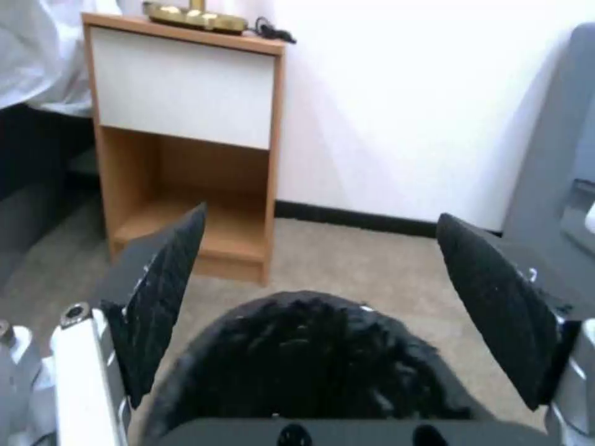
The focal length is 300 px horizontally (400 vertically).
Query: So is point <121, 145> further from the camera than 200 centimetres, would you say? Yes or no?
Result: No.
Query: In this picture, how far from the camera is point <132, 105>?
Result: Roughly 62.8 centimetres.
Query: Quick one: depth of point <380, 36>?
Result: Roughly 89.4 centimetres.
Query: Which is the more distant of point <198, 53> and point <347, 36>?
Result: Point <347, 36>.
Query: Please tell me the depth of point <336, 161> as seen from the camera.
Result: Roughly 101.7 centimetres.
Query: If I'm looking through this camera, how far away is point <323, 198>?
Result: Roughly 105.9 centimetres.
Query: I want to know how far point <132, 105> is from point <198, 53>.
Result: Roughly 16.6 centimetres.
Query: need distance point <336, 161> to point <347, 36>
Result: Roughly 28.8 centimetres.
